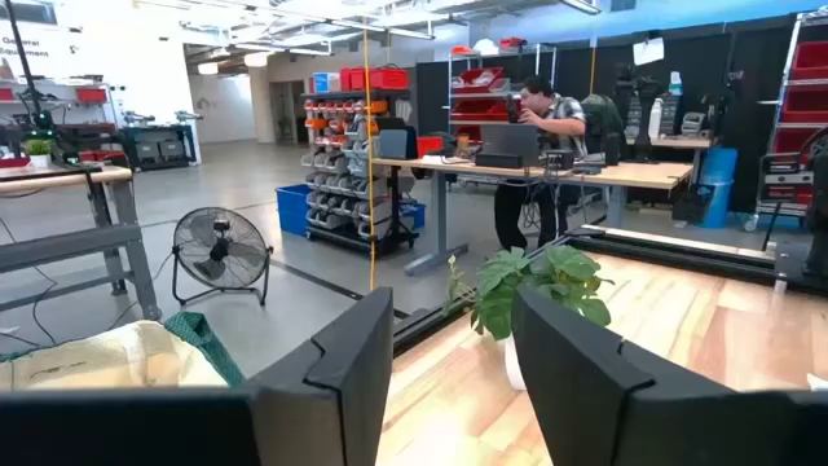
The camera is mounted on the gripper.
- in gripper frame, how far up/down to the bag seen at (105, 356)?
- 7.3cm down
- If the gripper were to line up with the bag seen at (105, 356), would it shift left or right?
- left
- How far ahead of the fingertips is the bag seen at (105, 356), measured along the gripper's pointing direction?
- approximately 8.0cm
